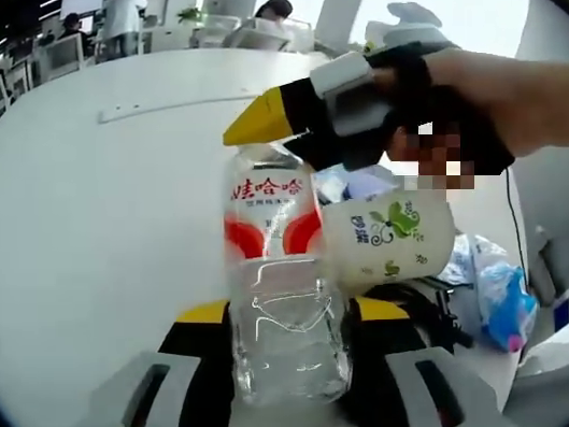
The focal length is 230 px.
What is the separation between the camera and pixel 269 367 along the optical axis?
7.8cm

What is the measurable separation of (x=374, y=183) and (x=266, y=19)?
58.52 inches

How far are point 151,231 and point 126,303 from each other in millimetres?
59

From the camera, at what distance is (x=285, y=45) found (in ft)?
4.22

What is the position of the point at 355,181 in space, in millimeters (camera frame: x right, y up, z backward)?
(75, 34, -230)

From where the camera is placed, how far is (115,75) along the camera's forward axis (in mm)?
378

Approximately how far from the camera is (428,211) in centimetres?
11.9

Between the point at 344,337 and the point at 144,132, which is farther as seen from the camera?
the point at 144,132

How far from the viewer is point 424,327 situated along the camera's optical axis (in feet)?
0.44

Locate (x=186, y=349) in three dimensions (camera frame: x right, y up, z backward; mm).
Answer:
(-35, -49, -67)

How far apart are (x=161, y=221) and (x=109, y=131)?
0.19m

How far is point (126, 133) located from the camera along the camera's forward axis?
0.734 feet

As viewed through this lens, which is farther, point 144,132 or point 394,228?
point 144,132

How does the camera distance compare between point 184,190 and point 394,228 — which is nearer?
point 394,228

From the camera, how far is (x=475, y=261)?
0.15 m

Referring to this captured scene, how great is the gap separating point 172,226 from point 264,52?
0.93 meters

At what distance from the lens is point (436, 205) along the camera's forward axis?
0.392ft

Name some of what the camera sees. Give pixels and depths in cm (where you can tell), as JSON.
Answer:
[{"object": "white table", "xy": [79, 242]}, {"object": "cream paper cup", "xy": [389, 237], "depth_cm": 12.0}]
